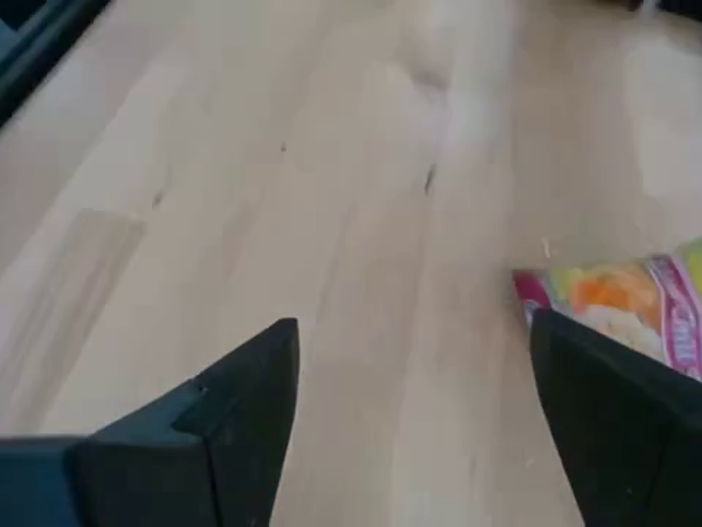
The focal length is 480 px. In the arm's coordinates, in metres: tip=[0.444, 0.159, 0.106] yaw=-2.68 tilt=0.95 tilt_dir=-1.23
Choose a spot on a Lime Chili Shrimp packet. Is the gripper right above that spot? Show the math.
Lime Chili Shrimp packet: at (682, 305)
Spot straight below the gripper: (345, 447)
Offset right in the picture ≈ 0.153 m
Offset up in the picture ≈ 0.060 m
Picture right, in the arm's axes = (cos(yaw), sin(yaw)) = (cos(-2.68), sin(-2.68)) = (-0.895, -0.445)
Picture up, in the arm's axes = (-sin(yaw), cos(yaw)) = (0.445, -0.895)
Move = offset right * picture right + offset up * picture up = 0.153 * (-0.895, -0.445) + 0.060 * (0.445, -0.895) = (-0.110, -0.122) m
New position = tip + move = (0.444, 0.159) + (-0.110, -0.122) = (0.334, 0.037) m
Length of the move = sqrt((-0.110)^2 + (-0.122)^2) = 0.164 m
Lined up (within 0.02 m)? 0.164 >= 0.02, so no
